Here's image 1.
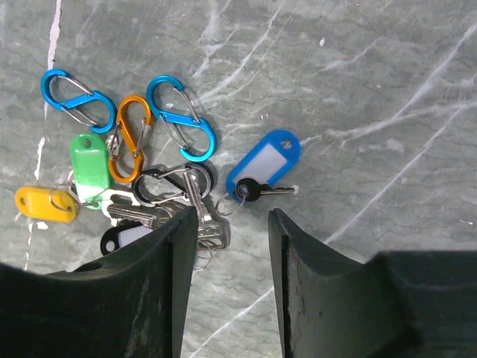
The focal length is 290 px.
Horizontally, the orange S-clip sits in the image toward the left.
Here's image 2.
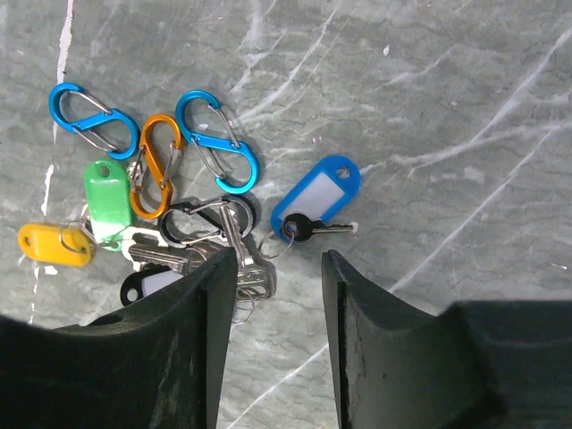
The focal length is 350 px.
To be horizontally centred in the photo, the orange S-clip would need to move right.
